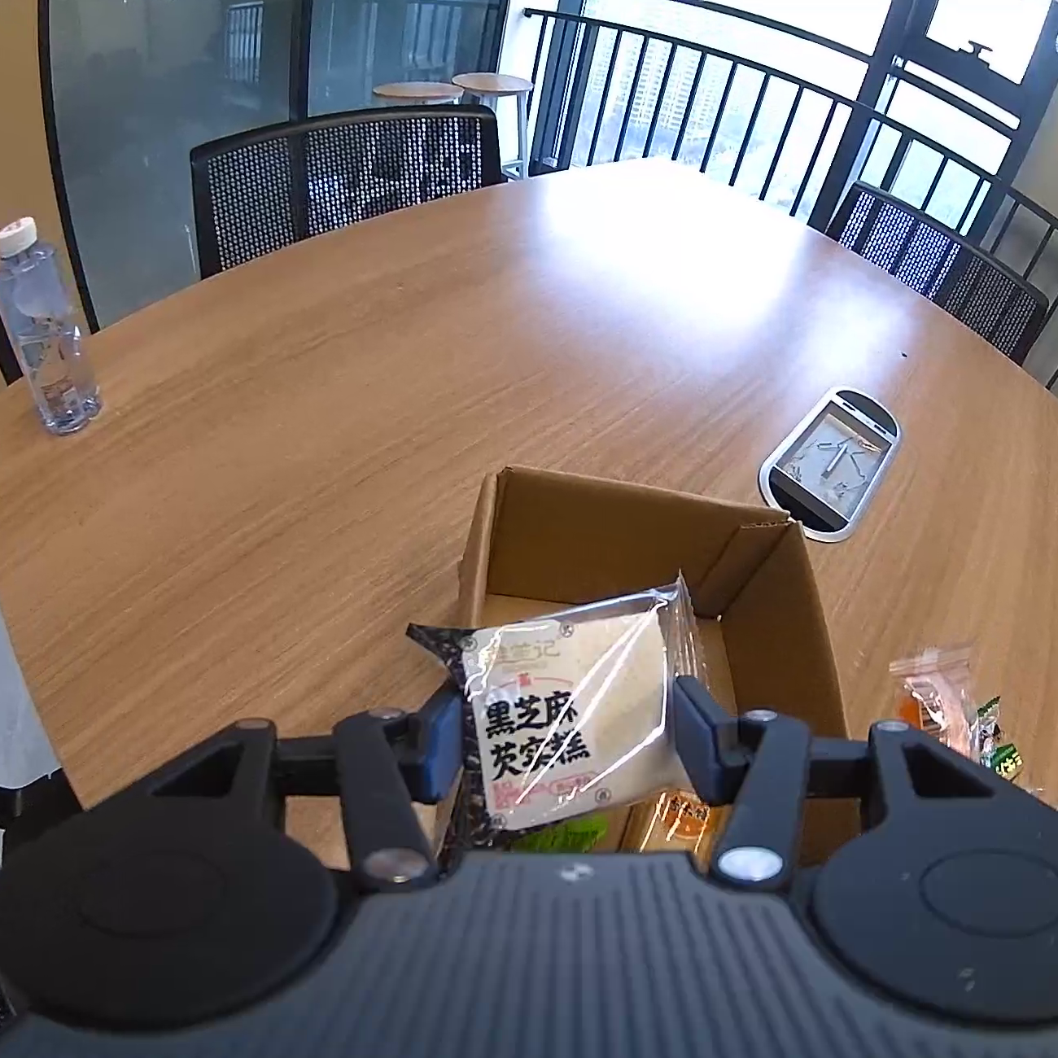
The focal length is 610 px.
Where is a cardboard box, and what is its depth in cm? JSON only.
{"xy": [550, 541], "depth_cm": 29.9}
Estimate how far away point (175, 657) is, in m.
0.277
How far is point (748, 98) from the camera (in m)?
1.422
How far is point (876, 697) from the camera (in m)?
0.349
